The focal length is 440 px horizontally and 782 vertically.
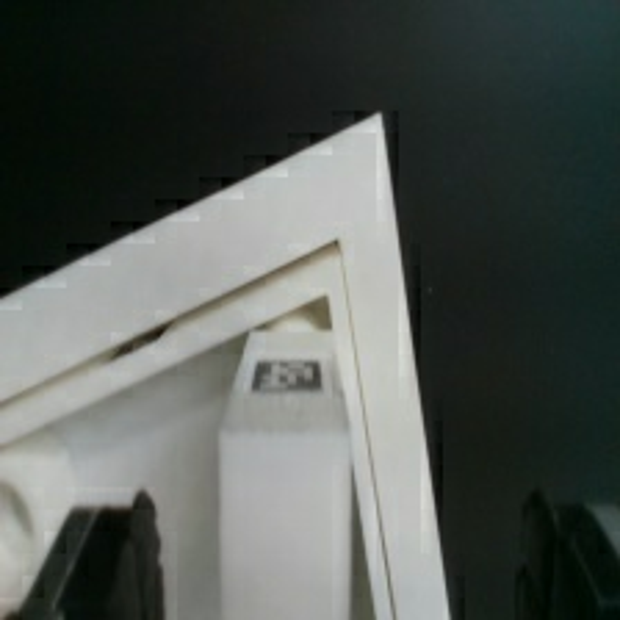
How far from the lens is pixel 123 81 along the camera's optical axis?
0.182 m

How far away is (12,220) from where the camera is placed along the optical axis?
186mm

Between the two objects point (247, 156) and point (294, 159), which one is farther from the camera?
point (247, 156)

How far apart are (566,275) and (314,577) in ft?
0.469

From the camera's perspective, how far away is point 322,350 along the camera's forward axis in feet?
0.497

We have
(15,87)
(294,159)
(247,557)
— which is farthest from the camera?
(15,87)

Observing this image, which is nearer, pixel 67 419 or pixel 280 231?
pixel 280 231

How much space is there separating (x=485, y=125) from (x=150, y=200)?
0.143m

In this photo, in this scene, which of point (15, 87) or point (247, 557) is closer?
point (247, 557)

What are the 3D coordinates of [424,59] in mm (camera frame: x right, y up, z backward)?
(46, 57, -182)

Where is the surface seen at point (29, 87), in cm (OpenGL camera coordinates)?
(-11.9, 5.1, -18.2)

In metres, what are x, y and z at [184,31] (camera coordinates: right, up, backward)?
(-0.054, 0.063, -0.181)

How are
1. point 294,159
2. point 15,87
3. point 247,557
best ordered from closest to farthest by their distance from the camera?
point 247,557
point 294,159
point 15,87

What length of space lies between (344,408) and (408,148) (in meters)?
0.090

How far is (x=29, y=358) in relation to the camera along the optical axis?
0.164 meters

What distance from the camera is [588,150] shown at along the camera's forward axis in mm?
185

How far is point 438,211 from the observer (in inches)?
7.37

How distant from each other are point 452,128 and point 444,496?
9.2 cm

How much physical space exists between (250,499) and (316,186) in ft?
0.246

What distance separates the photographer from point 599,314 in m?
0.191

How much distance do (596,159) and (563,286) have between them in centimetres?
3.3

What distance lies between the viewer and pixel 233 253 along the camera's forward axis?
161mm

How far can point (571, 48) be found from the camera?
0.595 feet
